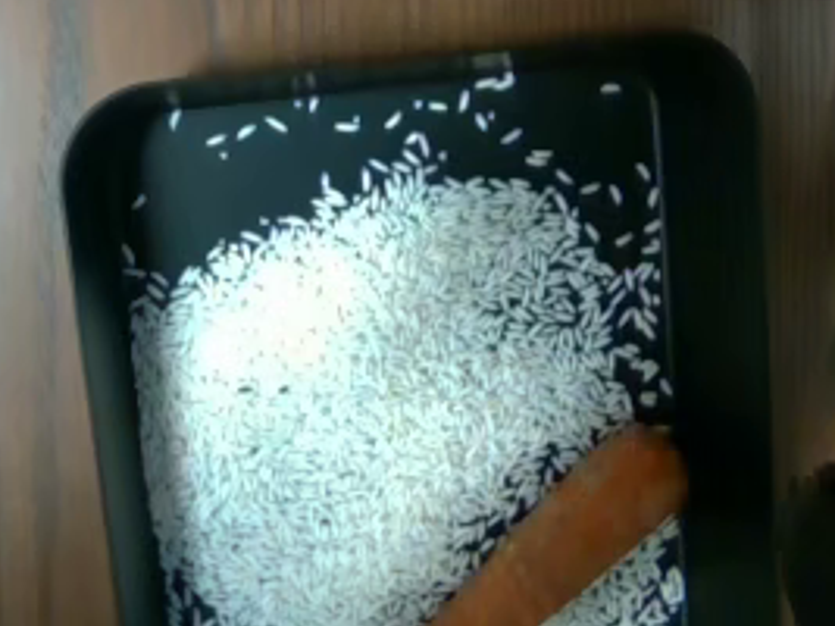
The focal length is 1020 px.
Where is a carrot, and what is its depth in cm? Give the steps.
Location: (617, 492)
Opposite edges: (490, 559), (544, 619)
Span in the image = √((544 - 490)² + (619 - 559)²) = 81 px
Real span ≈ 2.3 cm
Distance from the camera = focal length · real span / span in the image = 1020 · 2.3 / 81 = 29.0 cm
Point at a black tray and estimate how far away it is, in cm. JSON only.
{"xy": [680, 101], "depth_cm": 30.3}
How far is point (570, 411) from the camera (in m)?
0.319
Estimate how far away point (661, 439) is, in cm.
30.4
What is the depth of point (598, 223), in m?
0.314
